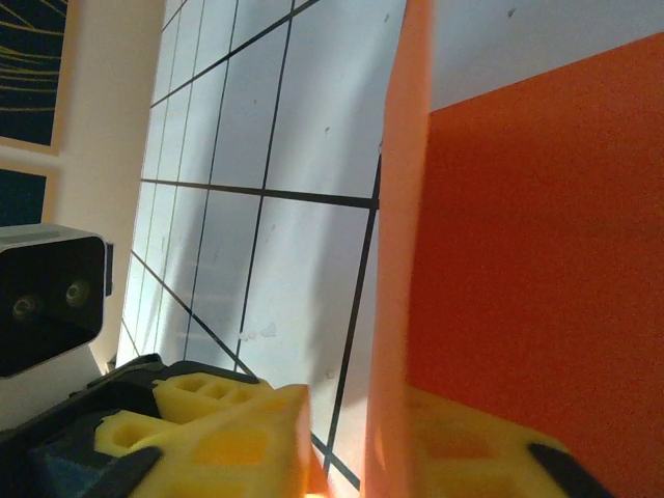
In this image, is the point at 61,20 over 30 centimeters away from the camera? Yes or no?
Yes.
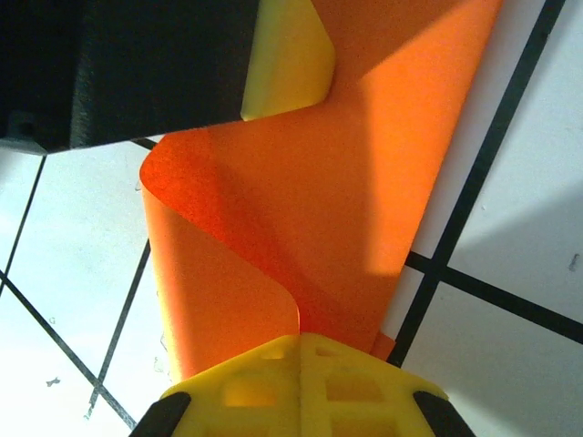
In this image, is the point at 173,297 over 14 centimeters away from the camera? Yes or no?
No.
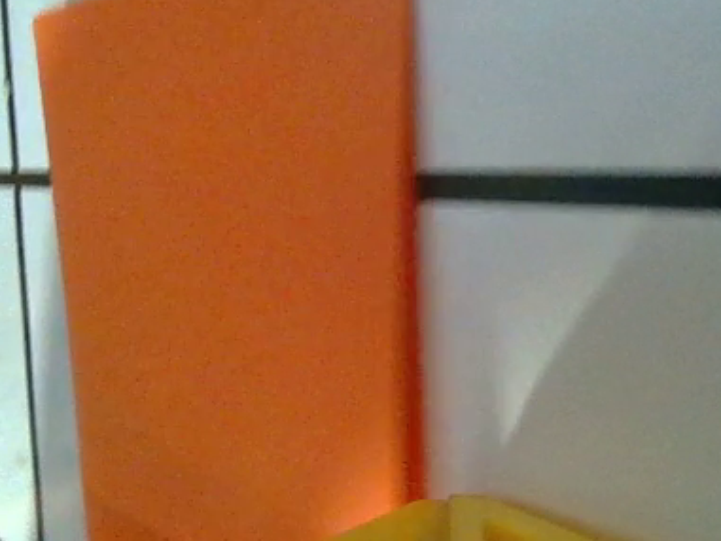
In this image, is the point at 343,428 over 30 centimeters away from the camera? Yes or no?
No.
